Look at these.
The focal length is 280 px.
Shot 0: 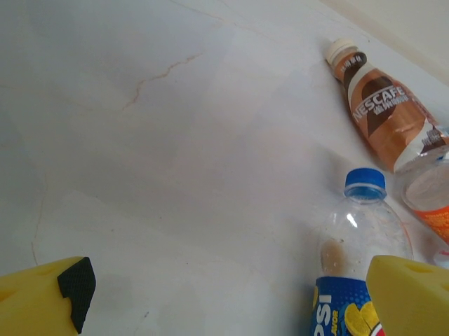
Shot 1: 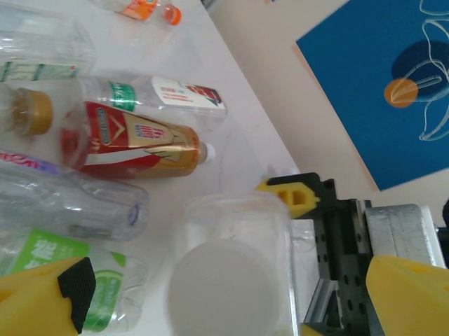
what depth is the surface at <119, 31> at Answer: 0.411m
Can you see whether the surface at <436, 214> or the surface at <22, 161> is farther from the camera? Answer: The surface at <436, 214>
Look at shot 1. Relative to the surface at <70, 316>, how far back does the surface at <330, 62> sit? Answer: 0.552m
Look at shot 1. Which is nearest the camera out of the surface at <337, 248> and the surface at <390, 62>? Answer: The surface at <337, 248>
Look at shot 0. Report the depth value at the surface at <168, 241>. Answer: 0.184m
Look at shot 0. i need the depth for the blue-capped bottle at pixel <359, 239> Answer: 0.207m
